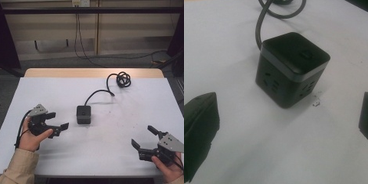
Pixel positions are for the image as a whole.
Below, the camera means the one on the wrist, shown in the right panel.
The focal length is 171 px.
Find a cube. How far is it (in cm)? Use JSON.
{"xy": [292, 68], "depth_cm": 16.0}
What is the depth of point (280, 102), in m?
0.192
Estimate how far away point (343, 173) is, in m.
0.162
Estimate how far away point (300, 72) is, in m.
0.159
